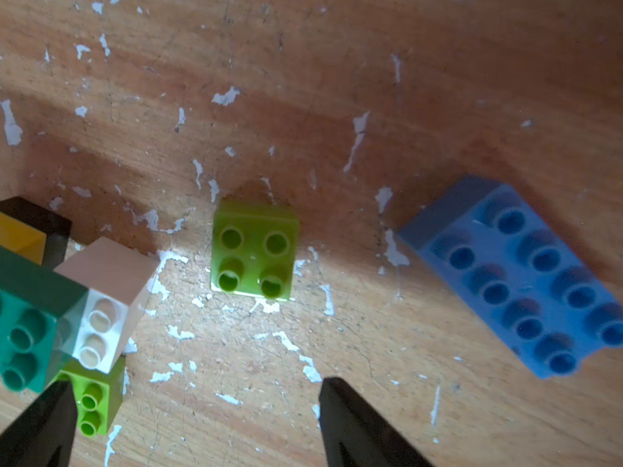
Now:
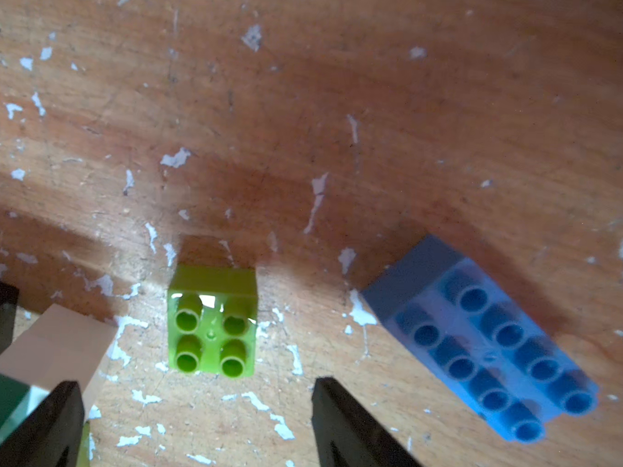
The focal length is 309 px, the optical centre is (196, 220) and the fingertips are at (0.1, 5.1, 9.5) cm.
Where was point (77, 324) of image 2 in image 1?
[123, 254]
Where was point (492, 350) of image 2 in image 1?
[527, 279]
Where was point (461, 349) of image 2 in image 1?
[495, 277]
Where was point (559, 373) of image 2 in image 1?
[596, 303]
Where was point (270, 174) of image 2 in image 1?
[313, 113]
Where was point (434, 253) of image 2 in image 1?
[473, 187]
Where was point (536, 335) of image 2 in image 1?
[574, 266]
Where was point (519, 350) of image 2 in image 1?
[555, 279]
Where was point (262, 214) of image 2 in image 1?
[303, 151]
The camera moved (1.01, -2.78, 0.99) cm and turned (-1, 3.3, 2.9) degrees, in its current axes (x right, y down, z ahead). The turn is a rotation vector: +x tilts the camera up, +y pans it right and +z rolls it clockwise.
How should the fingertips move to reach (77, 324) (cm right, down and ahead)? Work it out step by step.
In image 1: (123, 254)
Lens distortion: small
With the camera's turn undone = (123, 254) rotated by (1, -3.3, -2.9) degrees = (106, 253)
Parallax in y = 253 - 324 = -71 px
Pixels from centre = 253 - 220 = 33 px
Depth = (focal length · move down - pixels from centre · move ahead) / parallax = (309 · (-2.78) - 33 · 0.99) / (-71) = (-859.02 - 32.67) / (-71) = -891.69 / (-71) = 12.6 cm
Right of the camera ≈ -4.9 cm
Down from the camera ≈ 4.0 cm
From the fingertips = (right, down, depth) - fingertips = (-4.9, 4.0, 12.6) - (0.1, 5.1, 9.5) = (-5.0, -1.1, 3.1) cm
Between the fingers? no
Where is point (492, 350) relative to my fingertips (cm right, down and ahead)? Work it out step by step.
In image 1: (527, 279)
Lens distortion: small
With the camera's turn undone = (527, 279) rotated by (1, -3.3, -2.9) degrees = (492, 255)
Parallax in y = 255 - 350 = -95 px
Pixels from centre = 255 - 220 = 35 px
Depth = (focal length · move down - pixels from centre · move ahead) / parallax = (309 · (-2.78) - 35 · 0.99) / (-95) = (-859.02 - 34.65) / (-95) = -893.67 / (-95) = 9.4 cm
Right of the camera ≈ 9.1 cm
Down from the camera ≈ 3.7 cm
From the fingertips = (right, down, depth) - fingertips = (9.1, 3.7, 9.4) - (0.1, 5.1, 9.5) = (9.0, -1.4, -0.1) cm
Between the fingers? no
